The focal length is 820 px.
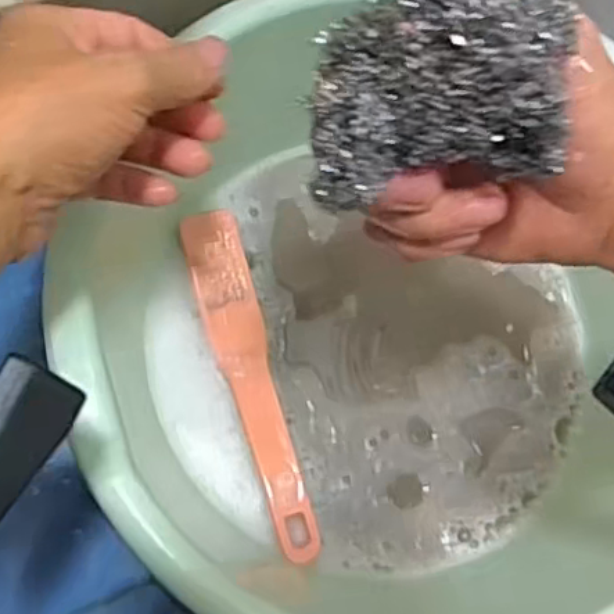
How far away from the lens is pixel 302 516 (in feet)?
1.674

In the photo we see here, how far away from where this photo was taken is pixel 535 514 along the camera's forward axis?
0.538 metres

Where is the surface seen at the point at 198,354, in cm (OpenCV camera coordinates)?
(-7.0, 3.0, 53.1)

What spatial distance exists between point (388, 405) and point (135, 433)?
0.549 feet

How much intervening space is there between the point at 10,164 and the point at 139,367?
0.918 feet

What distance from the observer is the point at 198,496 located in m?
0.511

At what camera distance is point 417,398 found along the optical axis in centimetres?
55.7

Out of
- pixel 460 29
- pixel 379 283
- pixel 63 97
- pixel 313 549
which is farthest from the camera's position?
pixel 379 283

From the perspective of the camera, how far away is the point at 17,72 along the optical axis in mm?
265

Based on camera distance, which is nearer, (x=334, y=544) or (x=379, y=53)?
(x=379, y=53)

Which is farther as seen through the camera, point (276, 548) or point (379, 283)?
point (379, 283)

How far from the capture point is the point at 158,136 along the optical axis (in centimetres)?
35.3

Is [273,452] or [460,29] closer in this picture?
[460,29]

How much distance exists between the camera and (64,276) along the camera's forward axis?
407mm

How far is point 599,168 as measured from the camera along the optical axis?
0.269 m

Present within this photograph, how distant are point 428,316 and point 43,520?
298 millimetres

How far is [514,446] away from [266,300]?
0.626 feet

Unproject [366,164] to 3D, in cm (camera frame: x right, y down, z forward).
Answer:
(1.8, -4.4, 24.8)

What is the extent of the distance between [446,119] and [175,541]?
0.243 metres

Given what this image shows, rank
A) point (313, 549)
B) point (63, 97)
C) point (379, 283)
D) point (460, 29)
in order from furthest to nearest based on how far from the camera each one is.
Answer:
point (379, 283) → point (313, 549) → point (63, 97) → point (460, 29)

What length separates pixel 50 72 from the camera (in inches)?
10.43

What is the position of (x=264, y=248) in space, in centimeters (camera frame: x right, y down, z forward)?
(-3.0, -4.1, 57.0)

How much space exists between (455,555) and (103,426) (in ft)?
0.849
